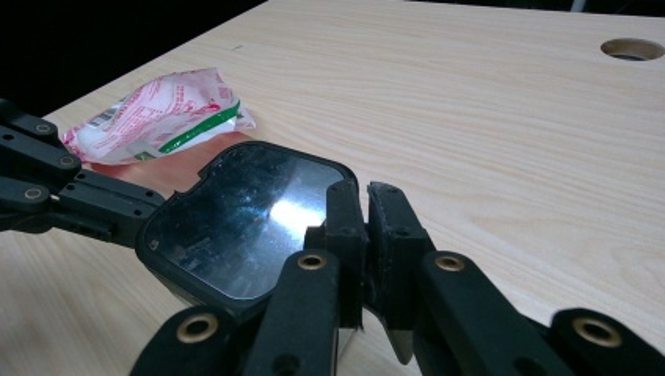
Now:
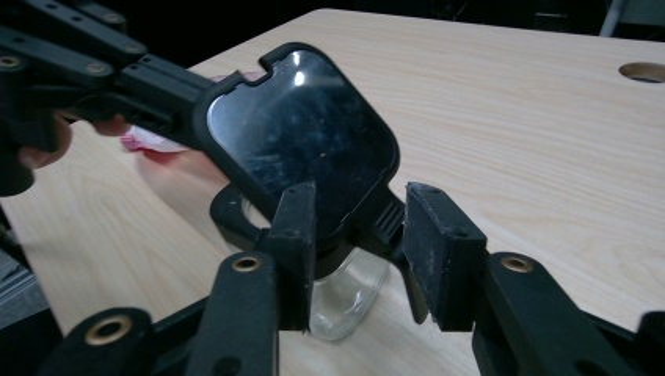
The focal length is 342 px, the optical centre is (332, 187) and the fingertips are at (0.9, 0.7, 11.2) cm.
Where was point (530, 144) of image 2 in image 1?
[515, 135]
